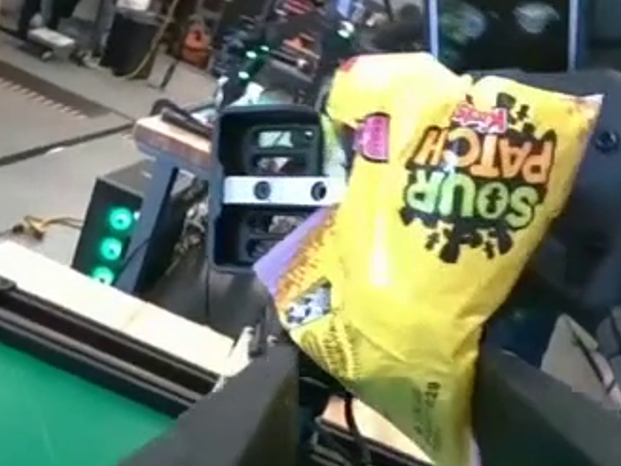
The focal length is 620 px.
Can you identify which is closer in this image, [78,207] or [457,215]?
[457,215]

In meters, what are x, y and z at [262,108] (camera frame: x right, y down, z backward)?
(-0.015, -0.040, -0.203)

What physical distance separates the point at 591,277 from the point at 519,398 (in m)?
0.08

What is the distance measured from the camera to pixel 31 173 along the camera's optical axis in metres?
3.29

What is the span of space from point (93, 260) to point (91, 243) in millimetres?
61

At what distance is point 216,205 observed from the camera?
0.20 m

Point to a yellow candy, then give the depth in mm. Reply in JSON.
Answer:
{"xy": [453, 207], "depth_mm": 99}

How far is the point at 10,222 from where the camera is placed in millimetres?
2716

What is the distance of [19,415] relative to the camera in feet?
1.69

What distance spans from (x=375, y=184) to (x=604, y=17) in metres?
0.13

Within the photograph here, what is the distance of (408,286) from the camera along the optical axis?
0.335 ft

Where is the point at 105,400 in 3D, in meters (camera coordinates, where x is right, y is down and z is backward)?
(-0.192, 0.157, -0.573)

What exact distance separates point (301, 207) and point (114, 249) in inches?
82.08

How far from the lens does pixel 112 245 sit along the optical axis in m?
2.17

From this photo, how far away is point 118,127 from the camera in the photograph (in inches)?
180.63

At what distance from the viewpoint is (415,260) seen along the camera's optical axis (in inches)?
4.00

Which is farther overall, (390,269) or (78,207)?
(78,207)

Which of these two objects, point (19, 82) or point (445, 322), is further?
point (19, 82)
